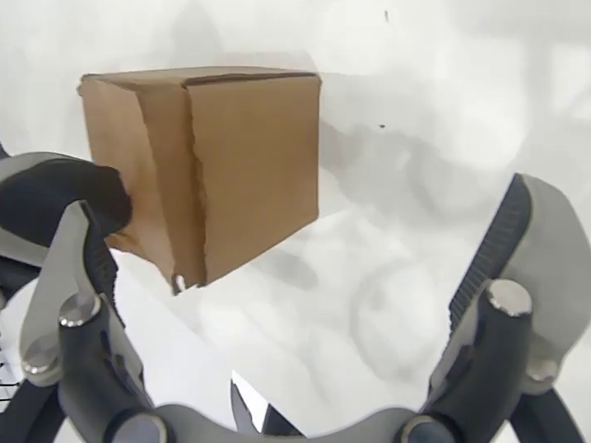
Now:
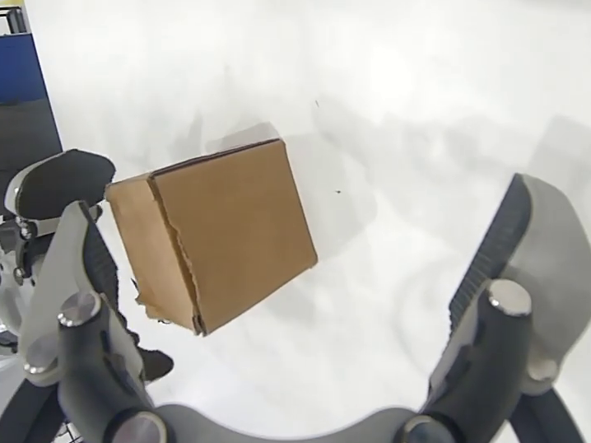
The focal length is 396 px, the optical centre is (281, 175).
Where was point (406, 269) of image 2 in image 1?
[439, 239]
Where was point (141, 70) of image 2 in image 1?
out of view
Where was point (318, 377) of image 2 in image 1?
[283, 337]
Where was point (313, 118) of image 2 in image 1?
[371, 52]
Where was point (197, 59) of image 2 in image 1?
out of view
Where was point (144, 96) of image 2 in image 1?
out of view
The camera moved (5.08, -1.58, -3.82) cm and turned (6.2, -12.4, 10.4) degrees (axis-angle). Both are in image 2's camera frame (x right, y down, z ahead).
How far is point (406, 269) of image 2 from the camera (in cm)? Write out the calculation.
Same point in image 1: (439, 239)
Lens distortion: small
Without the rotation = (439, 239) rotated by (-6.2, 12.4, -10.4) degrees = (569, 252)
Disparity in x = 569 - 406 = 163 px
Pixels from centre = 569 - 281 = 288 px
Depth = (focal length * move right - pixels from centre * move ahead) / disparity = (396 * 5.08 - 288 * (-3.82)) / 163 = (2011.68 - (-1100.16)) / 163 = 3111.84 / 163 = 19.1 cm
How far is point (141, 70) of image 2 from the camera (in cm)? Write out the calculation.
Same point in image 1: out of view, so can't triangulate
Depth by eye ~ 33.1 cm
